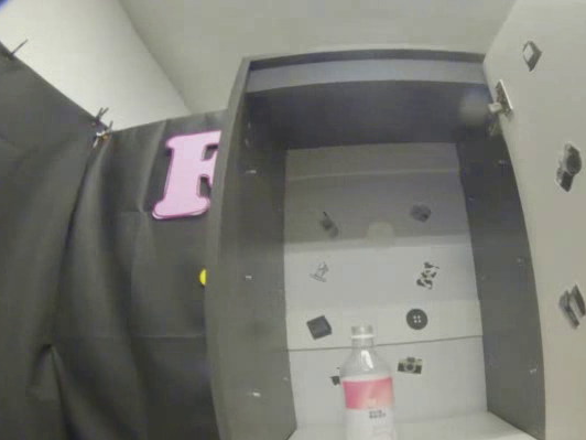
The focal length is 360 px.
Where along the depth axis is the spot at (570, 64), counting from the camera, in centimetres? Depth: 22.6 centimetres.
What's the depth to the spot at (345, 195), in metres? The spot at (345, 195) sits about 0.744 metres away.
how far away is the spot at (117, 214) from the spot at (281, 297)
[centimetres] Roughly 72.8 centimetres in a straight line.
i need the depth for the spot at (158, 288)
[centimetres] About 92.3 centimetres from the camera.
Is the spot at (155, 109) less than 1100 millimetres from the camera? no
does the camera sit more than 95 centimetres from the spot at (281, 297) no
